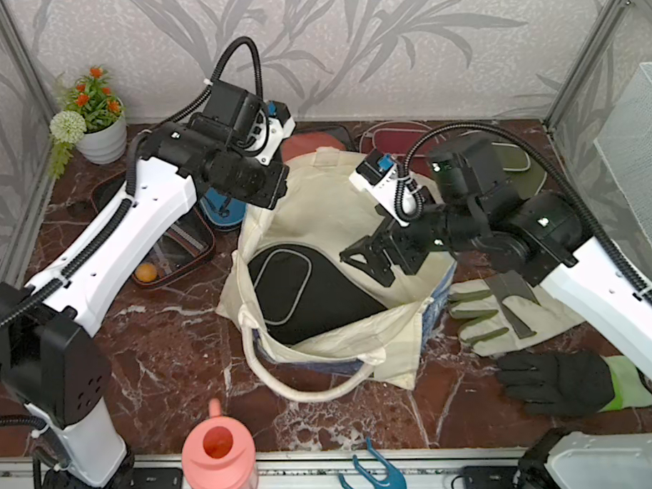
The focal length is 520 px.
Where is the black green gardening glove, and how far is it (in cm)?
(551, 383), 83.9 cm
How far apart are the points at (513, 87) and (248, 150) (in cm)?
79.0
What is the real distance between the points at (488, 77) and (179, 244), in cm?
77.5
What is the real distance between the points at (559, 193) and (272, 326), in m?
0.509
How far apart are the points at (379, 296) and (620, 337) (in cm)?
49.9
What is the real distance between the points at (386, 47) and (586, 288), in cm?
76.4
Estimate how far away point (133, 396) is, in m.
0.845
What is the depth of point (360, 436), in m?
0.808
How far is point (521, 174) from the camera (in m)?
1.123
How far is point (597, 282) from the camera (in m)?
0.459
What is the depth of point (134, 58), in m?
1.138
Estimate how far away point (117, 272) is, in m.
0.491
